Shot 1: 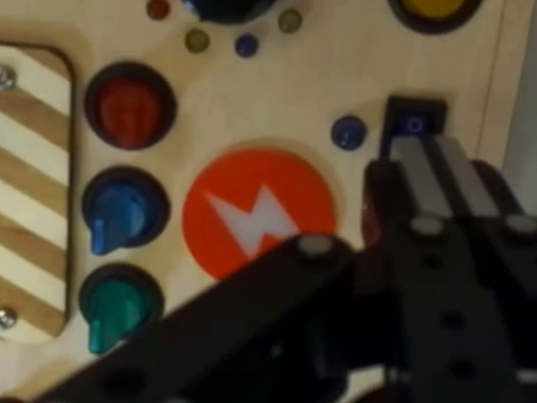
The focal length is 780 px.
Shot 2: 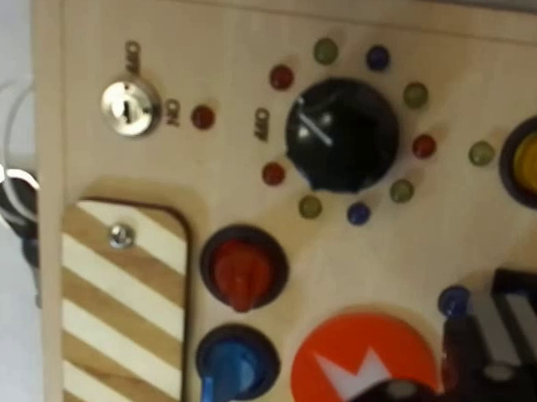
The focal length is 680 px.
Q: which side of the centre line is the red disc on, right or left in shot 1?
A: left
